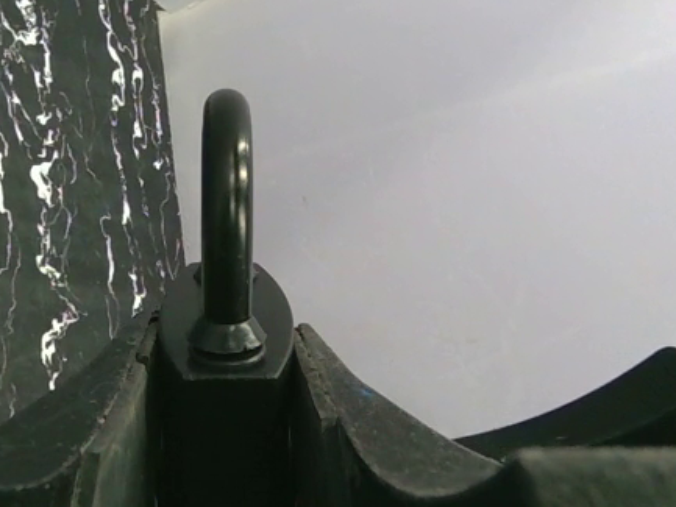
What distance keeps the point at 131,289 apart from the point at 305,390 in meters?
0.605

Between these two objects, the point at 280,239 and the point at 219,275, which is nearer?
the point at 219,275

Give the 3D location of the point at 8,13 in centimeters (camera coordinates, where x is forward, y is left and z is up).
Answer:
(57.5, 29.8, 21.9)

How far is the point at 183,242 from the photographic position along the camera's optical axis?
31.34 inches

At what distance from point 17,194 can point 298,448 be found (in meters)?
0.511

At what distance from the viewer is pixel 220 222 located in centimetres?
10.4

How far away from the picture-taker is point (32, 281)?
54.1 cm

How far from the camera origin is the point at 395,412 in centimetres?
9.6

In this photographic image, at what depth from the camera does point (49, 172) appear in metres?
0.588

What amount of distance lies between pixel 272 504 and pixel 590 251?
620 mm

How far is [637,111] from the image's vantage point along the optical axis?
2.247 ft

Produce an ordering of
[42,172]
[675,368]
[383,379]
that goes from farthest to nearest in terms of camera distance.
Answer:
[383,379] → [42,172] → [675,368]

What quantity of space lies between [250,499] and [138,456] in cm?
2.4

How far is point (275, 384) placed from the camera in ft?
0.361

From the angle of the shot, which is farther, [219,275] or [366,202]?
[366,202]

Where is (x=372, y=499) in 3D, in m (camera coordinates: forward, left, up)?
(0.070, -0.003, -0.025)

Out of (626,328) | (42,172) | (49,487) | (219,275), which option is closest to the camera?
(49,487)

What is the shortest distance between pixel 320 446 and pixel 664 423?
134 mm

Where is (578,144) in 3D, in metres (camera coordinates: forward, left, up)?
(0.699, -0.231, 0.107)

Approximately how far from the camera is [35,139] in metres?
0.577

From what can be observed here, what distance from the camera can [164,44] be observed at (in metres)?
0.873

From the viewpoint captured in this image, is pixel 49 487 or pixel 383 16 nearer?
pixel 49 487

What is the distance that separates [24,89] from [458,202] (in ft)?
1.458
